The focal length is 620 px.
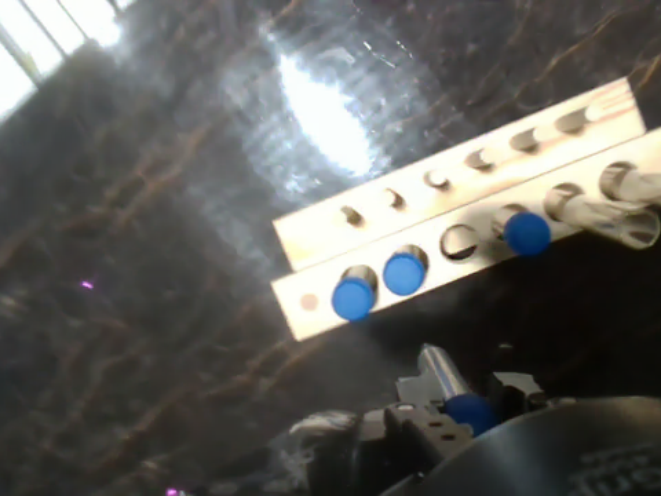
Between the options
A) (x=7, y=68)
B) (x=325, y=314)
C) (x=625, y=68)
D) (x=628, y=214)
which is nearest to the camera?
(x=628, y=214)

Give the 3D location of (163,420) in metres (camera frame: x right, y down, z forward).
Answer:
(-0.117, 0.121, 0.441)

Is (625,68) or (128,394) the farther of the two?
(128,394)

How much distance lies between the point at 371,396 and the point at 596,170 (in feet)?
0.685

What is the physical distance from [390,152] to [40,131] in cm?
23.1

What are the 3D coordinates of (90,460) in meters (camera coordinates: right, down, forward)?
(-0.170, 0.151, 0.450)

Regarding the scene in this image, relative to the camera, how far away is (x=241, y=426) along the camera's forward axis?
436mm

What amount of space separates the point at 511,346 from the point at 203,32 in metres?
0.287

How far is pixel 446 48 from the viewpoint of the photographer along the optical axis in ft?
1.291

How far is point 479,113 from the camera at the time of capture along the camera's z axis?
0.396 m

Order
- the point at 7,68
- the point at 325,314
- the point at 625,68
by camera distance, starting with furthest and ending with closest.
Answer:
the point at 7,68, the point at 625,68, the point at 325,314

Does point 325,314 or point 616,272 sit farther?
point 616,272

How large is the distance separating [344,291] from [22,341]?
0.864ft

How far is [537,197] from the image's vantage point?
0.320m

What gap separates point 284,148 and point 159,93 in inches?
3.48

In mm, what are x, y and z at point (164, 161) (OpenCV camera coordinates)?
(-109, -57, 417)

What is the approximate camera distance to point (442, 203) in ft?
1.292

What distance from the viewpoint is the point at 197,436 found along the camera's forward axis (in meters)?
0.440

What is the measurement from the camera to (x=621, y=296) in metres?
0.402

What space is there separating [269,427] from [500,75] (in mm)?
281

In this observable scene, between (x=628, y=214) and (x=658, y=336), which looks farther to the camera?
(x=658, y=336)

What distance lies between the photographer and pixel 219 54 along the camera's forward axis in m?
0.406

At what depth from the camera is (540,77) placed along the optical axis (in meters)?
0.391
